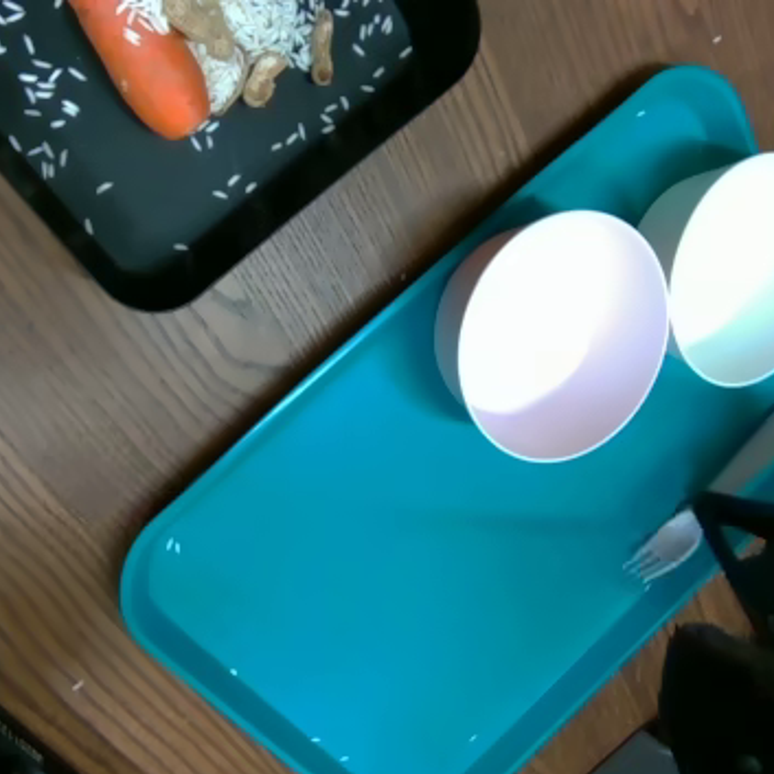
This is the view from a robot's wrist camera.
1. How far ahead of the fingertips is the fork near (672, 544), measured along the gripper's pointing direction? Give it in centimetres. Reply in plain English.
Around 30 centimeters forward.
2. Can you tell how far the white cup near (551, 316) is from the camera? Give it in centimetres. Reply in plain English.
37 centimeters, roughly.
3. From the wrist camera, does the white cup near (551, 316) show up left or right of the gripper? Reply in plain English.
Pretty sure it's right.
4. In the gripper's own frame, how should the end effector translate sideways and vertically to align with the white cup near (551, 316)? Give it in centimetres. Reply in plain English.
Go 12 centimeters right and 5 centimeters down.
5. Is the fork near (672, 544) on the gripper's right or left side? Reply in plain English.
Easy: right.
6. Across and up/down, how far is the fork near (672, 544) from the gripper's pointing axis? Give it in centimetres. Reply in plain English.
Move 23 centimeters right and 22 centimeters down.
